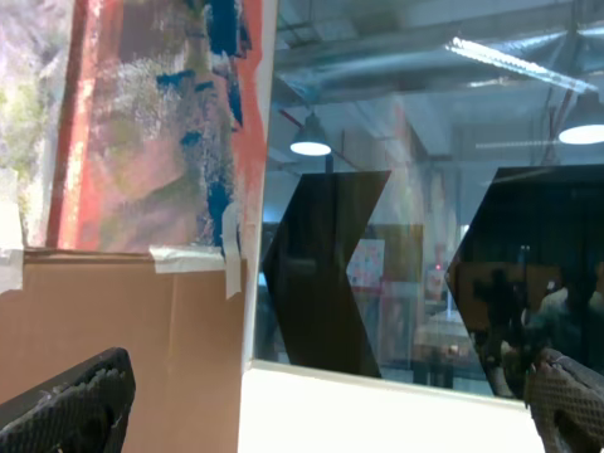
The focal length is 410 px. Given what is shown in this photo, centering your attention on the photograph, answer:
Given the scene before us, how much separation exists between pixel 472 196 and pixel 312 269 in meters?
0.37

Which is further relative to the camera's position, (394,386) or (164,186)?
(394,386)

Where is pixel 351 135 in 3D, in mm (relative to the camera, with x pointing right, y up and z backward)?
(111, 201, -899)

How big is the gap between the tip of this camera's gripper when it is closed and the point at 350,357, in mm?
794

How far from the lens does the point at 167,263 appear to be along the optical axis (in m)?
0.71

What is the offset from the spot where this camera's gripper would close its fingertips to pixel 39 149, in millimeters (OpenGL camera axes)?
(-332, 131, -433)

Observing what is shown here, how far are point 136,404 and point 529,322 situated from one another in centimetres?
67.6

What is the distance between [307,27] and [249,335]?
29.08 inches

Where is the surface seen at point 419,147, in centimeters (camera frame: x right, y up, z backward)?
(24.3, 16.2, -82.9)

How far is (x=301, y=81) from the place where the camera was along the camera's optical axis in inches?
38.24

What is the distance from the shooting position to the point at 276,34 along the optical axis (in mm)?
1011

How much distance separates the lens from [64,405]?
77 mm

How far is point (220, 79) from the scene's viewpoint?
829mm

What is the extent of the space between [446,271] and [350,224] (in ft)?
0.72

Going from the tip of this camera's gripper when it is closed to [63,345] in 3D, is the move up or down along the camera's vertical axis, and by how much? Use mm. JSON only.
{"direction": "down", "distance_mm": 122}

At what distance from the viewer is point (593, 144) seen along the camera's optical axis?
0.70 metres

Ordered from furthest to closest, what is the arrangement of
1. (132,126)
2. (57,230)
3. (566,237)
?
(566,237) → (132,126) → (57,230)

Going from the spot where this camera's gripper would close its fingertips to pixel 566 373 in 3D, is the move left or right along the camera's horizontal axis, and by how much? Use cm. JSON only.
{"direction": "right", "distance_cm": 4.7}

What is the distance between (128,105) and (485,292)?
0.69 m

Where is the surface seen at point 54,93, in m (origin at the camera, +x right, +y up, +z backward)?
(-0.317, 0.171, -0.543)

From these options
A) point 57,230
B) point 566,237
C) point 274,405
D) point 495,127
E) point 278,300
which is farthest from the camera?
point 278,300

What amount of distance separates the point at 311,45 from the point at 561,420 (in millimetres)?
1014

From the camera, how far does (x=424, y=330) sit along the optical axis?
78.5cm

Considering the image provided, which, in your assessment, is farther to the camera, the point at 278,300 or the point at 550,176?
the point at 278,300

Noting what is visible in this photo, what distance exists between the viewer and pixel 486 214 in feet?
2.48

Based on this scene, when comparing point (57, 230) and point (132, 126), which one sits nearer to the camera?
point (57, 230)

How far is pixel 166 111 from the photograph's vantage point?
708mm
